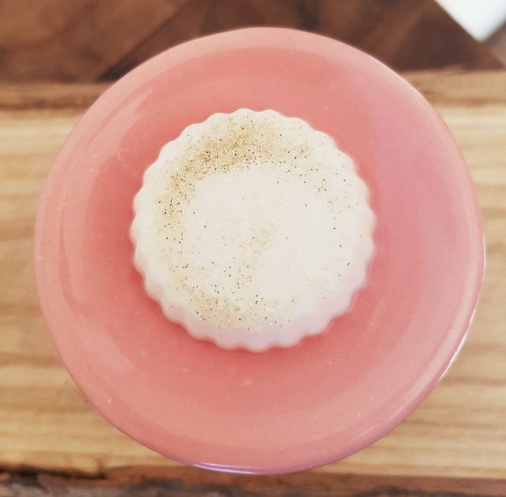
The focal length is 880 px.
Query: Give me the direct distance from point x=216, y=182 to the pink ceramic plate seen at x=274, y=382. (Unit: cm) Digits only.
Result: 5.7
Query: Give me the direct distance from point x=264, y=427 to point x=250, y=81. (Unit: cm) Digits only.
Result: 10.0
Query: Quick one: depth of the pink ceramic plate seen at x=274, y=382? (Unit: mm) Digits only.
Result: 240
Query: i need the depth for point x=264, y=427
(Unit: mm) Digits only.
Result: 234
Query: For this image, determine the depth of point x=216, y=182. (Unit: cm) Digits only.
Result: 23.9
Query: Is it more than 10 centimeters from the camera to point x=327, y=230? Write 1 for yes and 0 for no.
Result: 1
